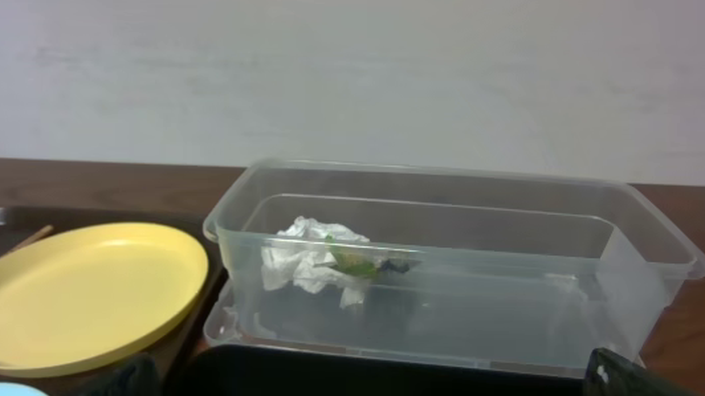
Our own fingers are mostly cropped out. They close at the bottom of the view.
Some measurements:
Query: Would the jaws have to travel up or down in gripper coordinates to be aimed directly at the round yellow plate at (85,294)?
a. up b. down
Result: b
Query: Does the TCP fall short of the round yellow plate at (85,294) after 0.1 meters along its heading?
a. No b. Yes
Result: b
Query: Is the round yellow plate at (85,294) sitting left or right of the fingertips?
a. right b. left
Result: b
